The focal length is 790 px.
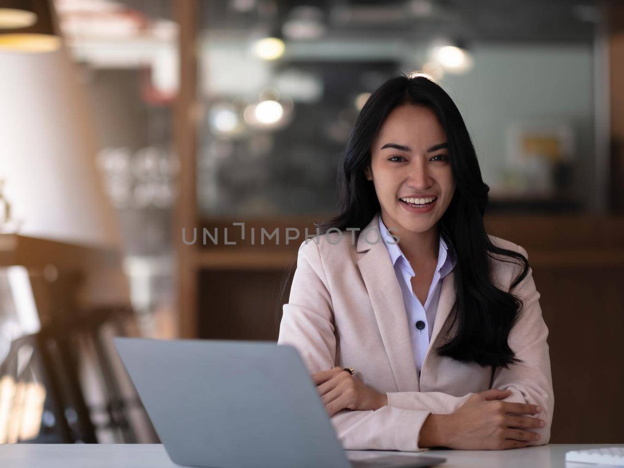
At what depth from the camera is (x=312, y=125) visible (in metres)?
6.53

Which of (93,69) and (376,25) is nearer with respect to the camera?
(93,69)

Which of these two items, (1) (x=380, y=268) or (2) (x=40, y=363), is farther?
(2) (x=40, y=363)

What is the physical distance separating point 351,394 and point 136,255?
4020 millimetres

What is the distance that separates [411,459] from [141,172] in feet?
14.2

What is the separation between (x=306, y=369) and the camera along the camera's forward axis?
0.85 metres

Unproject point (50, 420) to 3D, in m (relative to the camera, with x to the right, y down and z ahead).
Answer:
(-0.95, 0.68, 2.84)

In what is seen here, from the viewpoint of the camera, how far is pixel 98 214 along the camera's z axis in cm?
399

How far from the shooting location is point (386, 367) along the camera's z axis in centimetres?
142

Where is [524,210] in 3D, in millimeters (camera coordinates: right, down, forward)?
(1565, -171, 5880)

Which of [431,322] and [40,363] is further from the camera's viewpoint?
[40,363]

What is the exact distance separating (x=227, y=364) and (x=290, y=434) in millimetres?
110

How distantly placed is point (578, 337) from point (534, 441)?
2.23m

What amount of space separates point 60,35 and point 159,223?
1.83 m

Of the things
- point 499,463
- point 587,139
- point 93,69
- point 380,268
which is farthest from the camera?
point 587,139

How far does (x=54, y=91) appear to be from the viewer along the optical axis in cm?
334

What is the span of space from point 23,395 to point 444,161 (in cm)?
194

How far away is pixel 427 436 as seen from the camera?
1145mm

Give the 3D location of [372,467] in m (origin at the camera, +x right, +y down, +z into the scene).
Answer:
(0.07, 0.27, 0.92)

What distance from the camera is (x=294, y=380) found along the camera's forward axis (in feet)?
2.80

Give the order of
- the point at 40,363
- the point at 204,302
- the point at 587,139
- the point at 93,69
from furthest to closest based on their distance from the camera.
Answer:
1. the point at 587,139
2. the point at 93,69
3. the point at 204,302
4. the point at 40,363

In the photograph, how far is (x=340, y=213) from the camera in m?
1.59

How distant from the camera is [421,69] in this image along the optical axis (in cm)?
168
